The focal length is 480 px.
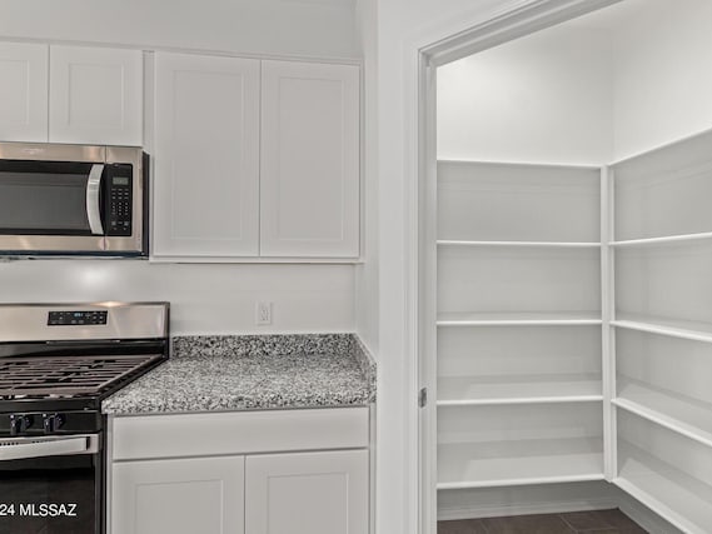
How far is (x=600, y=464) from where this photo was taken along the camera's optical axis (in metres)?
2.55

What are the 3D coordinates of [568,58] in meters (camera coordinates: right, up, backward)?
(1.21, 1.19, -2.67)

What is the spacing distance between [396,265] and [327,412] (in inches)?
22.1

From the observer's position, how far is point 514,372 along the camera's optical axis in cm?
256

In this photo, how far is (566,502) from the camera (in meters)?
2.59

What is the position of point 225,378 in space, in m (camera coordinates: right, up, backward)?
(-0.50, -0.43, -1.84)

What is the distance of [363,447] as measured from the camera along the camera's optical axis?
167 cm

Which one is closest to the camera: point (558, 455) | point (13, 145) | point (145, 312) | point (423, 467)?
point (423, 467)

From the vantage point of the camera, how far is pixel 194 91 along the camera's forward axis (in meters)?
1.96

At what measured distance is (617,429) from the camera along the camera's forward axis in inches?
101

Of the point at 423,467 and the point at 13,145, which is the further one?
the point at 13,145

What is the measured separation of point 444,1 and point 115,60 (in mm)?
1317

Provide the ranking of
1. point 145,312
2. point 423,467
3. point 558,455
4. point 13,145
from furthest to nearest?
point 558,455 > point 145,312 > point 13,145 > point 423,467

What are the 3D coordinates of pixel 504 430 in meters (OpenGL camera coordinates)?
(0.81, -0.89, -2.56)

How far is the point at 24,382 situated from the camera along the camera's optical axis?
5.47 ft

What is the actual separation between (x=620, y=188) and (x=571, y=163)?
0.95ft

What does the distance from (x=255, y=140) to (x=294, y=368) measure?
0.97 metres

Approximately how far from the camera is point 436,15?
1.50 meters

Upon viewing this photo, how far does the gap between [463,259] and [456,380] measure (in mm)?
648

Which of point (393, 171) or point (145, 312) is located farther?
point (145, 312)

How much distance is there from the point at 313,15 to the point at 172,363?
5.94ft

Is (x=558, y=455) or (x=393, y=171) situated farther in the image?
(x=558, y=455)

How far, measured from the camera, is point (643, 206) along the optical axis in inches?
94.9
